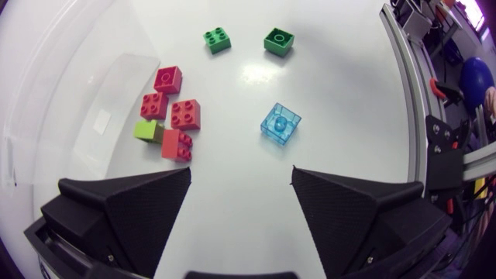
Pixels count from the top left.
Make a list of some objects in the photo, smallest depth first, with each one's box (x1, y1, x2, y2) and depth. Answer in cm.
red toy brick: [162, 129, 193, 162], 17.3 cm
translucent blue toy brick: [260, 103, 301, 145], 17.9 cm
lime green toy brick: [133, 120, 164, 143], 18.2 cm
red toy brick: [170, 99, 201, 130], 19.2 cm
red toy brick: [140, 92, 168, 120], 20.2 cm
lime green toy brick: [264, 28, 294, 57], 21.4 cm
red toy brick: [154, 66, 182, 95], 21.4 cm
lime green toy brick: [203, 27, 231, 54], 22.8 cm

